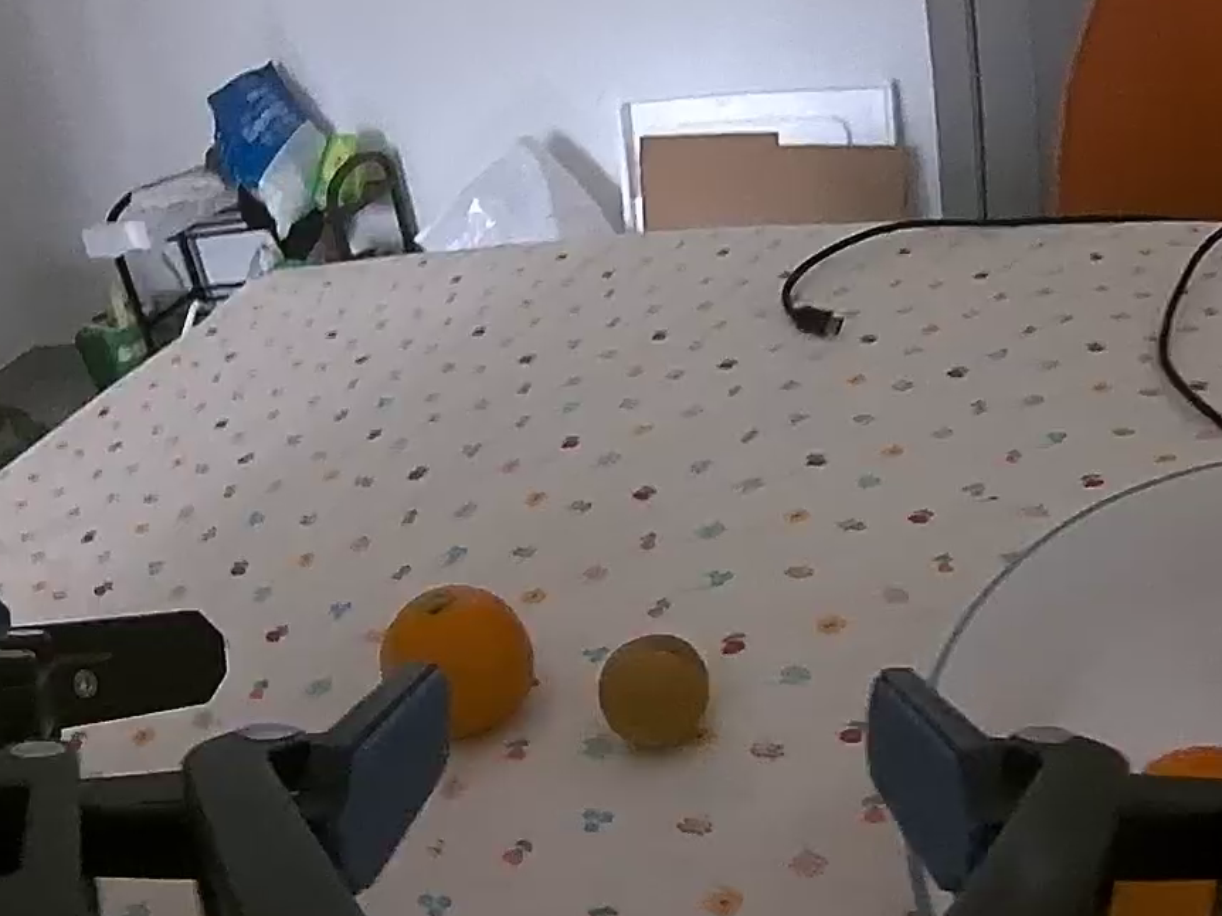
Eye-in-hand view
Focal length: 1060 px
If the robot picked up the plate at 1124,630, would it need to carry it left or right to reach the small fruit at 652,694?
A. right
B. left
=> B
Someone wants to drag the orange at 471,635 to the plate at 1124,630. Do they drag it right or left in the picture?
A. right
B. left
=> A
So the gripper opens to 6 cm. Is the small fruit at 652,694 too wide for it?
A. No
B. Yes
=> A
